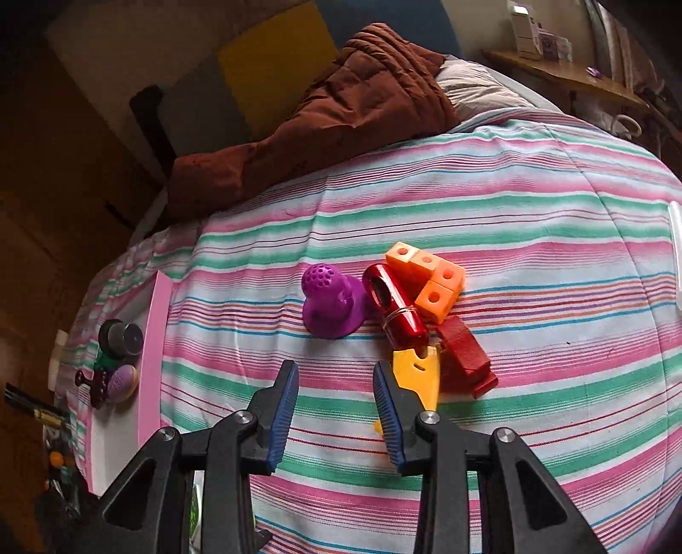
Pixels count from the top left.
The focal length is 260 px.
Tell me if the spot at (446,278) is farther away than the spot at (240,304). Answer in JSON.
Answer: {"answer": false}
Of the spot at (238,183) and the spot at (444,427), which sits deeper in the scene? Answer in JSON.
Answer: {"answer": "spot at (238,183)"}
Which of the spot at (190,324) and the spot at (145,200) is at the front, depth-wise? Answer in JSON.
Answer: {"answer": "spot at (190,324)"}
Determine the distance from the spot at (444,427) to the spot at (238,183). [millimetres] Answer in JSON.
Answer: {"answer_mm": 382}
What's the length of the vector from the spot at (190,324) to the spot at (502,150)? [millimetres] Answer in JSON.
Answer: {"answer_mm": 406}
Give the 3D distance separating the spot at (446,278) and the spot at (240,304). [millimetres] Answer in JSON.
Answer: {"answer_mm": 187}
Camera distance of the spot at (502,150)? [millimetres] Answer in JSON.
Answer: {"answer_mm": 227}
